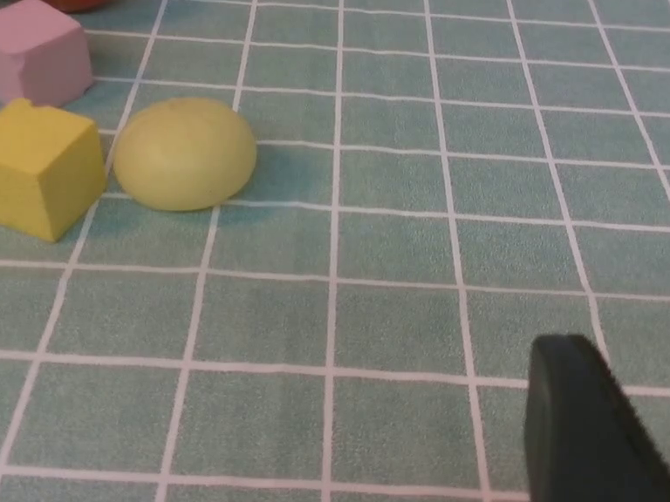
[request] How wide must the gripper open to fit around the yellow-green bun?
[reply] roughly 55 millimetres
